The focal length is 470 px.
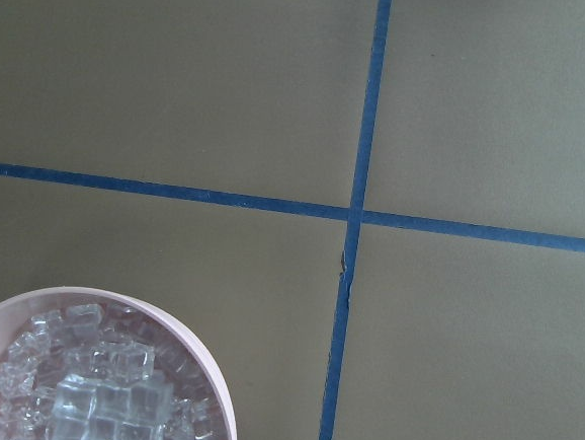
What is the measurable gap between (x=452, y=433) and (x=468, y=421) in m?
0.015

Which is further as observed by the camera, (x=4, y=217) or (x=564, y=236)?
(x=4, y=217)

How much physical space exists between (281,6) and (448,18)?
13.3 cm

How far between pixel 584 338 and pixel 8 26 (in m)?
0.527

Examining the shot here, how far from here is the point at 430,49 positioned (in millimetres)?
365

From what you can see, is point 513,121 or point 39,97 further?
point 39,97

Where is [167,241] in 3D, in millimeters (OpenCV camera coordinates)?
(-100, 17, 377)

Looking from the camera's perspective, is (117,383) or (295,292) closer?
(117,383)

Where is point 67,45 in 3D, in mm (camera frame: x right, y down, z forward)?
(-189, -146, 394)

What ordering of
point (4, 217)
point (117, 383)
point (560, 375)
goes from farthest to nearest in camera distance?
1. point (4, 217)
2. point (560, 375)
3. point (117, 383)

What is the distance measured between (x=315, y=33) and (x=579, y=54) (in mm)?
205

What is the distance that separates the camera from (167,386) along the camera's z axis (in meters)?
0.315

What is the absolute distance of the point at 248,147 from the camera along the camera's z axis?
375 mm

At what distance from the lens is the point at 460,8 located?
0.364 metres

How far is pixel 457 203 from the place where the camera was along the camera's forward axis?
35.7 centimetres

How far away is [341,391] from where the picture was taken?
35.8 centimetres

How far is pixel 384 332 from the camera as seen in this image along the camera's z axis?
358mm

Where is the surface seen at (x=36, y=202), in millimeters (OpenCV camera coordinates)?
(-211, -15, 389)

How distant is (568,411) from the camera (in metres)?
0.343

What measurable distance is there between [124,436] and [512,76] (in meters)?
0.381

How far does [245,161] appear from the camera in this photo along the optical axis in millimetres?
374

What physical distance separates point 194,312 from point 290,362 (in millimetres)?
85

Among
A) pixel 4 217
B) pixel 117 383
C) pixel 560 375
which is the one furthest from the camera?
pixel 4 217
